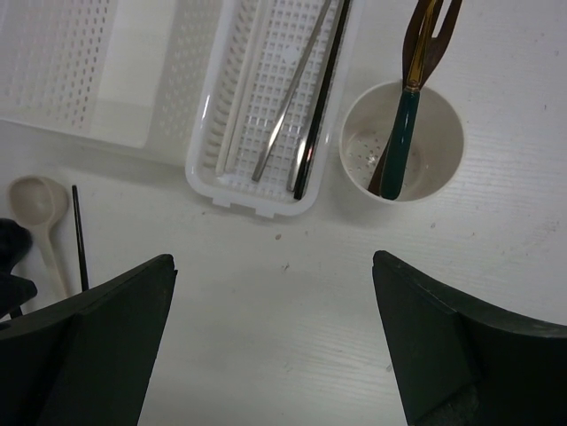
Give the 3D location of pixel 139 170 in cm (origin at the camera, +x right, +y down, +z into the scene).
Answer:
(-13.3, -4.1, 31.9)

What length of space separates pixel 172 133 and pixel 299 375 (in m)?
0.22

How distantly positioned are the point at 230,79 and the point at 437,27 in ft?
0.54

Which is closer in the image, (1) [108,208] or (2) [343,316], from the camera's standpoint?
(2) [343,316]

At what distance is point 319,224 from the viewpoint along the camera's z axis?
0.30 metres

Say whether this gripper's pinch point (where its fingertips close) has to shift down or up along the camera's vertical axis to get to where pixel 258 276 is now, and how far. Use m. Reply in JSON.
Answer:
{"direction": "down", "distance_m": 0.034}

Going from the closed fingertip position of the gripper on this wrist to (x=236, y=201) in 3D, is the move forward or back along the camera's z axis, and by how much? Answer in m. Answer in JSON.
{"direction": "forward", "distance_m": 0.117}

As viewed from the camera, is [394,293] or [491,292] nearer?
[394,293]

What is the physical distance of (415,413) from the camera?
0.10 metres

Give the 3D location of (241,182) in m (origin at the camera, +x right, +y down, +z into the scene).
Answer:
(-0.038, -0.029, 0.304)

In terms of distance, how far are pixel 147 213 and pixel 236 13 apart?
18.6 centimetres

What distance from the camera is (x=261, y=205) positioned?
0.26m

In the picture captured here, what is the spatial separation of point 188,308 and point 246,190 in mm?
118

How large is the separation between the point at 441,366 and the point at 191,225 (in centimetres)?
26.0

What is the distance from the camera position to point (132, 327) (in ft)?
0.35

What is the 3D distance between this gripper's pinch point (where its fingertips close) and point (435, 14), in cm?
15.0

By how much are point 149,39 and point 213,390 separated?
0.32m

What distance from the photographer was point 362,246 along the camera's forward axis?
0.29 m

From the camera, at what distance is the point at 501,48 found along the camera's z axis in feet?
0.93

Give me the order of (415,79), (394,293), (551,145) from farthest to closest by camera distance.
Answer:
(551,145) → (415,79) → (394,293)

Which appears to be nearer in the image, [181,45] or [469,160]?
[181,45]

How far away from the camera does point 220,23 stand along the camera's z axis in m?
0.27

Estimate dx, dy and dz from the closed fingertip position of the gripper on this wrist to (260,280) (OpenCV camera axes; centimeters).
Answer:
(-1.6, 3.7, 15.5)

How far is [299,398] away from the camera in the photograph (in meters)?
0.30

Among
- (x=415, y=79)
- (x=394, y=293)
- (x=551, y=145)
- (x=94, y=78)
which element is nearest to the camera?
(x=394, y=293)

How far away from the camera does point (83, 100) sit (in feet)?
1.02

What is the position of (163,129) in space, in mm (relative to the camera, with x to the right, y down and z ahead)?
(-80, -57, 229)
